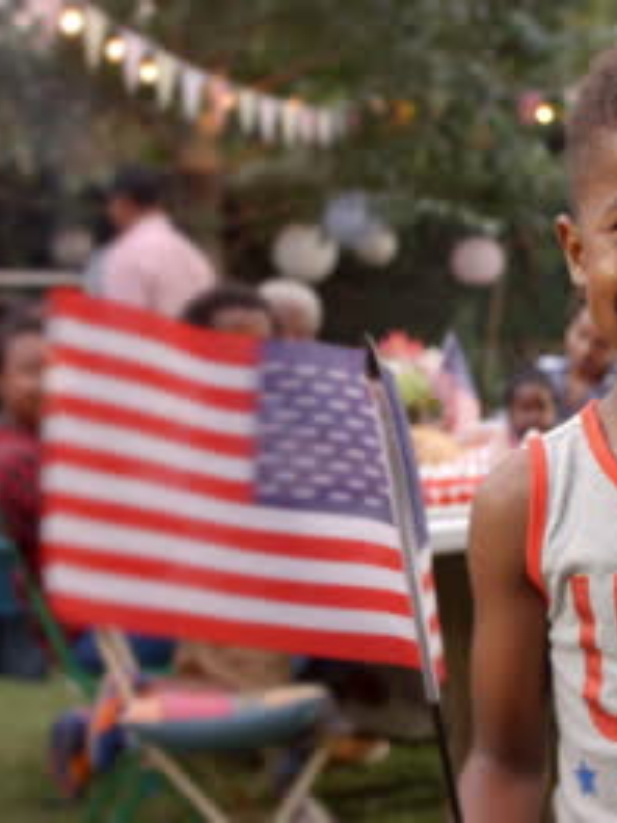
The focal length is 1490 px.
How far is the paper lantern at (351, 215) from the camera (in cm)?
779.7
